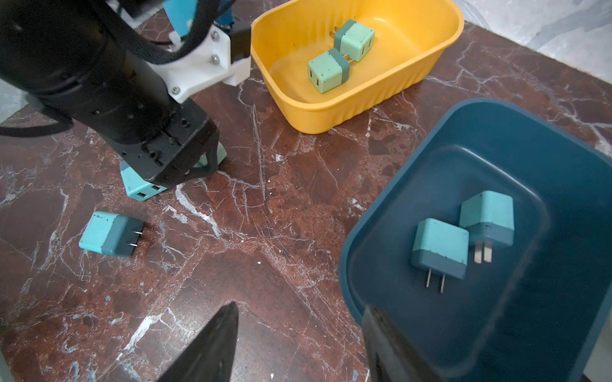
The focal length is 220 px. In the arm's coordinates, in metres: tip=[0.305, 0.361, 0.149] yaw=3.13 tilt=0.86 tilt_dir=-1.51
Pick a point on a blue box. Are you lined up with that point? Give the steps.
Blue box: at (547, 148)
Going straight down, the gripper lands at: (310, 299)
Offset right in the image: about 0.235 m
Offset up in the image: about 0.130 m
Image right, in the arm's axes = (cos(yaw), sin(yaw)) = (cos(3.13), sin(3.13)) = (-1.000, 0.012)
Image up, in the arm's axes = (-sin(yaw), cos(yaw)) = (-0.012, -1.000)
Move = offset right * image right + offset up * image up = 0.235 * (-1.000, 0.012) + 0.130 * (-0.012, -1.000) = (-0.237, -0.127) m
Target = tip + move = (0.305, 0.361) + (-0.237, -0.127) = (0.068, 0.234) m
Length of the move = sqrt((-0.237)^2 + (-0.127)^2) = 0.269 m
Lined up (within 0.02 m)? 0.269 >= 0.02, so no
